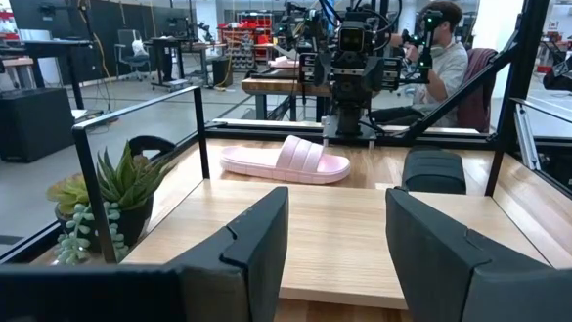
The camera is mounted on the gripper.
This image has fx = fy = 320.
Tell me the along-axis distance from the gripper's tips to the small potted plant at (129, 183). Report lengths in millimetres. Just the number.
224
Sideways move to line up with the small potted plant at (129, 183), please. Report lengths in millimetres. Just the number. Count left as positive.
+219
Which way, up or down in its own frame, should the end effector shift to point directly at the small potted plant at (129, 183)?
down
